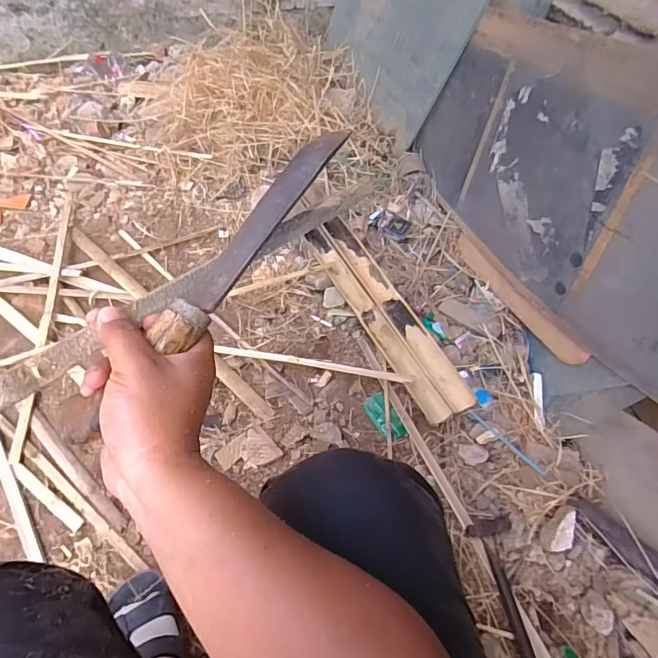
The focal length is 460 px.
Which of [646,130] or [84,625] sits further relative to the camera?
[646,130]

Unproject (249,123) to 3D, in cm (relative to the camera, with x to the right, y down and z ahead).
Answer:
(-23.8, -61.9, 138.3)

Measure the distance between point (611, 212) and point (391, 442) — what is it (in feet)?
1.793

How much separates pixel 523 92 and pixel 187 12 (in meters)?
1.378

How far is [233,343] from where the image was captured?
101.4cm

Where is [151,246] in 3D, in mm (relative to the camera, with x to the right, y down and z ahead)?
(-466, -217, 1205)

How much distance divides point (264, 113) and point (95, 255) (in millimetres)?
655

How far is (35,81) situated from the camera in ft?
5.363

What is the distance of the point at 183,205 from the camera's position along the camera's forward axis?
1.294 m

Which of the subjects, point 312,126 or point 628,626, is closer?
point 628,626

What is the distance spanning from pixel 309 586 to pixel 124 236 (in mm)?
1164

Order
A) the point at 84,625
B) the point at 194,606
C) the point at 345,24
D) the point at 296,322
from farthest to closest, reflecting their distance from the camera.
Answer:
1. the point at 345,24
2. the point at 296,322
3. the point at 84,625
4. the point at 194,606

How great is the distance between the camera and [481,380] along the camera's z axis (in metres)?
0.945

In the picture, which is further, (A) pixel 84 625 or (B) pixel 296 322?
(B) pixel 296 322

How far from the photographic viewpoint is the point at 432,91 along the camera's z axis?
4.200ft

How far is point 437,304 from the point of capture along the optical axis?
1051 mm

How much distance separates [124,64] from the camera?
168.0cm

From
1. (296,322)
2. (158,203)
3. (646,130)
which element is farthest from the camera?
(158,203)

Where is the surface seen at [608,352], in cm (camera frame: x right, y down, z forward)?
(48.2, 4.1, 79.2)

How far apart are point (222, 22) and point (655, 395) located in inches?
72.17

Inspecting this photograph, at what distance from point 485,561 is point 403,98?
125.5 cm

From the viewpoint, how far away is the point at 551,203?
2.800ft

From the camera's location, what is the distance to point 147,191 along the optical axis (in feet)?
4.334
